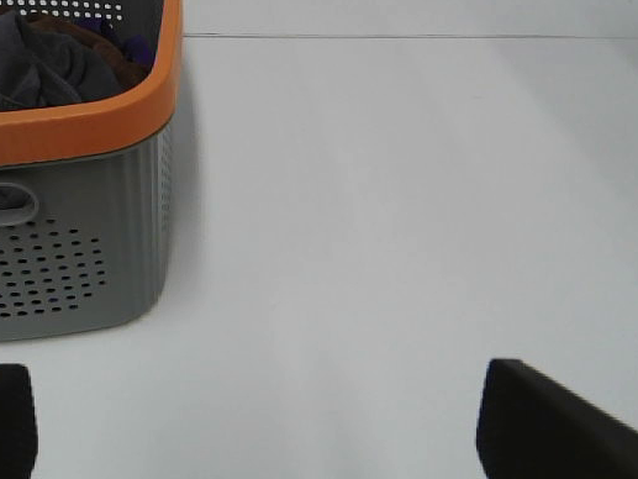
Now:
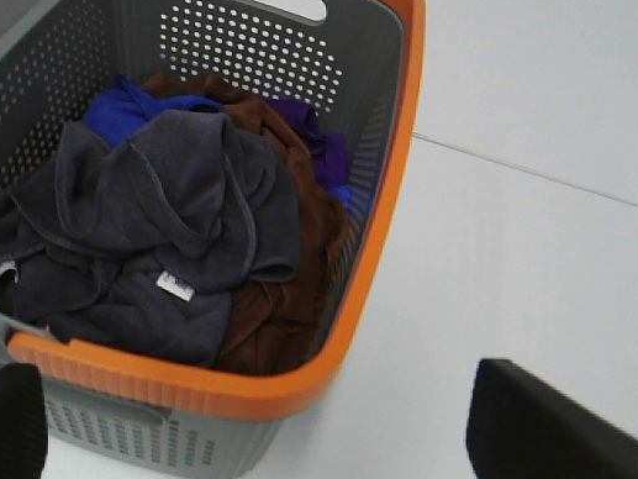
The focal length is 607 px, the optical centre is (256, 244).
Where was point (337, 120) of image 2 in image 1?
[131, 24]
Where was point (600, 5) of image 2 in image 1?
out of view
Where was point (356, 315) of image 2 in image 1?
[170, 56]
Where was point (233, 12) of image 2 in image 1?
out of view
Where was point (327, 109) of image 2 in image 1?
[119, 17]
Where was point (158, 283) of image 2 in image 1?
hidden
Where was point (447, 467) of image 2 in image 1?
[323, 251]
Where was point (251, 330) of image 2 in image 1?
hidden
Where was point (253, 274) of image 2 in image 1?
hidden
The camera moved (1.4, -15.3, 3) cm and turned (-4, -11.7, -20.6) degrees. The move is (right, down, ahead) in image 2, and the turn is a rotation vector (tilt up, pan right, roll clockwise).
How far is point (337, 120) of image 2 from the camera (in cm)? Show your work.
In image 1: (131, 24)
Lens distortion: small
With the camera's turn undone = (131, 24) rotated by (4, 11.7, 20.6) degrees = (347, -31)
Shift in y = -31 - 120 = -151 px
Pixels from centre = -31 - 244 = -275 px
Depth = (focal length * move down - pixels from centre * move ahead) / shift = (607 * (-15.3) - (-275) * 3) / (-151) = (-9287.1 - (-825)) / (-151) = -8462.1 / (-151) = 56.0 cm
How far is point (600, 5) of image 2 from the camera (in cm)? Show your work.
In image 1: out of view, so can't triangulate
Depth by eye: about 86.3 cm
